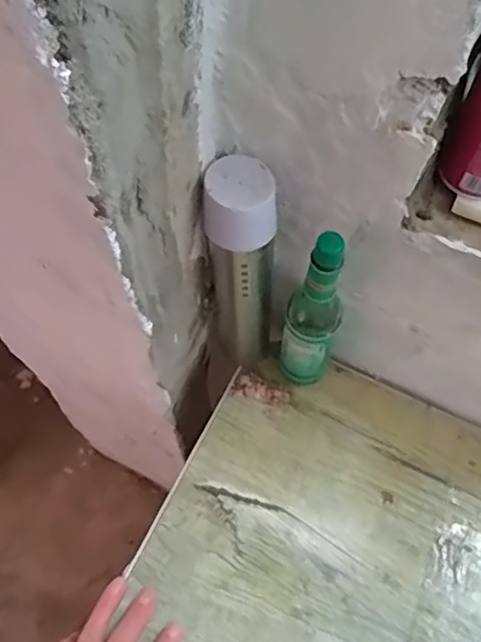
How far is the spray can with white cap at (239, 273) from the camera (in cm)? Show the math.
Endpoints: (239, 154), (239, 364)
Physical span: about 18.4 cm
Apparent span = 364 - 154 = 210 px
Focal length: about 590 px
Distance from the camera = focal length * physical span / apparent span = 590 * 18.4 / 210 = 51.7 cm
